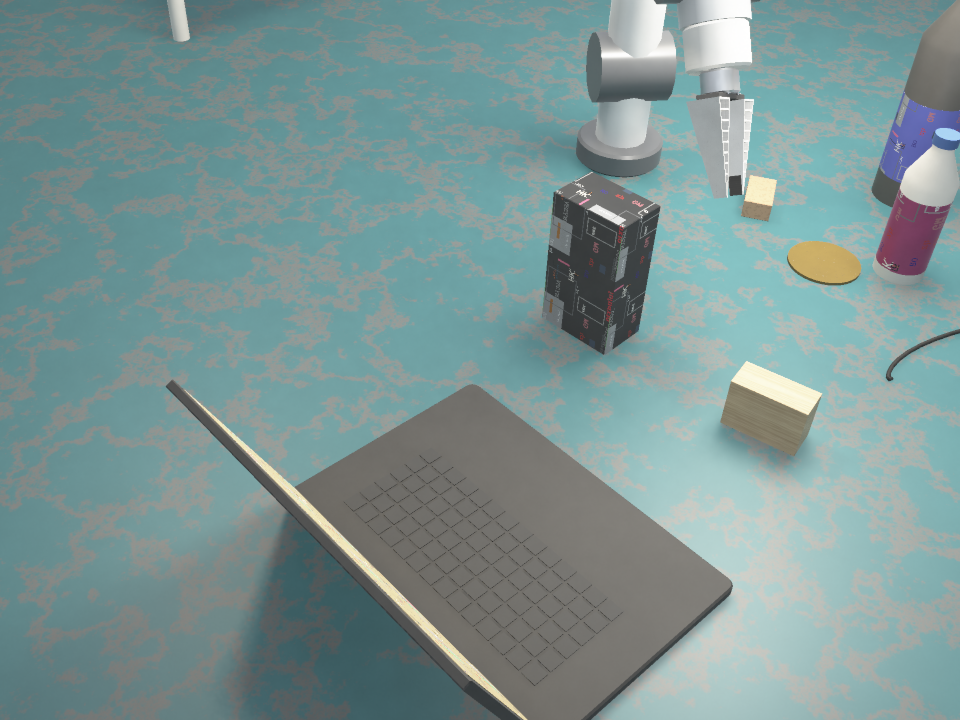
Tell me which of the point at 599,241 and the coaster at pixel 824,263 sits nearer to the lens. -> point at 599,241
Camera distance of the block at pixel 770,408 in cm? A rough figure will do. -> 105
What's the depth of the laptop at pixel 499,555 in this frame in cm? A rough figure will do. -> 94
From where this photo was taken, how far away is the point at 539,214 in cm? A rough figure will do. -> 140
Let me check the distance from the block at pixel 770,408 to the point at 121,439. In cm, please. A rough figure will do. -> 67
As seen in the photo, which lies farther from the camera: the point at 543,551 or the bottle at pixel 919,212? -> bottle at pixel 919,212
